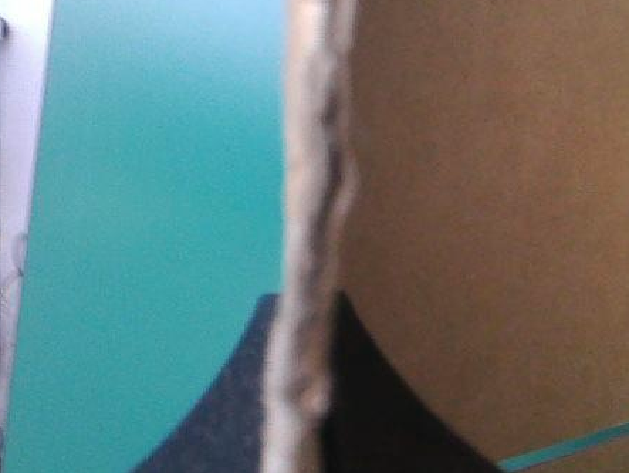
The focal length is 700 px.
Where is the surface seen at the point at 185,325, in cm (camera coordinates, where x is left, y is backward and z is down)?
(7.6, -42.0, 5.2)

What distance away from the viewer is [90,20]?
0.44 meters

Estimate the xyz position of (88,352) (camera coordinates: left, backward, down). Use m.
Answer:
(0.152, -0.482, 0.078)

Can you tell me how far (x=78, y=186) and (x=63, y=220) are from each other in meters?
0.03

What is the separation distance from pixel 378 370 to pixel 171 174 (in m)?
0.33

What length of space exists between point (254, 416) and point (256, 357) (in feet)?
0.05

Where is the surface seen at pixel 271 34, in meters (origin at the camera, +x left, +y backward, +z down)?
(0.022, -0.351, -0.103)

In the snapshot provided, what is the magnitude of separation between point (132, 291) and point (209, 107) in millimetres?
135

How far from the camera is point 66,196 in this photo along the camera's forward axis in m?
0.47

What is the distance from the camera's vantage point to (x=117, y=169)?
43.8 cm

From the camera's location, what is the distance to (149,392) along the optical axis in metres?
0.45

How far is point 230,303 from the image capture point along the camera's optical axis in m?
0.40

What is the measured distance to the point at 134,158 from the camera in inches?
16.81

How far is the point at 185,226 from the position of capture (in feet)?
1.34

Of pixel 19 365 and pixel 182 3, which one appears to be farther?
pixel 19 365

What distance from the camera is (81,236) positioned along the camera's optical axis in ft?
1.54

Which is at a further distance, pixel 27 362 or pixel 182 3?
pixel 27 362

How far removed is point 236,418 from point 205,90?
0.32 m

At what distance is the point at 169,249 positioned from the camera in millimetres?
419
